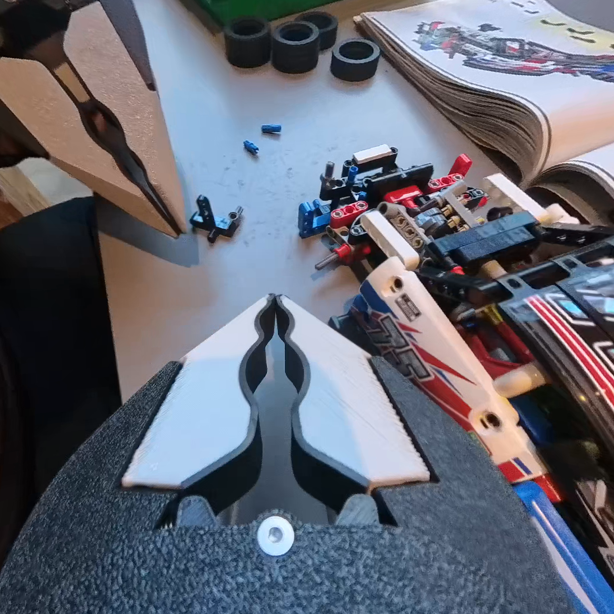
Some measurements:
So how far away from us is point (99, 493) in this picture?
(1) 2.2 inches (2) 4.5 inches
(1)
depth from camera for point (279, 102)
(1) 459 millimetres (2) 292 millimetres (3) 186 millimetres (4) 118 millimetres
(2)
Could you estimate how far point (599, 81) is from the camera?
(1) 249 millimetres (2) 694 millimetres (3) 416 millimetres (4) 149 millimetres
(1)
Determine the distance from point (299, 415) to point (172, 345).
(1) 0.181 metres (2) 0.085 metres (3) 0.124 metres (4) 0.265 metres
(3)
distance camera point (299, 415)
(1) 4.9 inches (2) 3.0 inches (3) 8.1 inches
(2)
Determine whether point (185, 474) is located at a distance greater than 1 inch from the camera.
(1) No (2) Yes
(2)
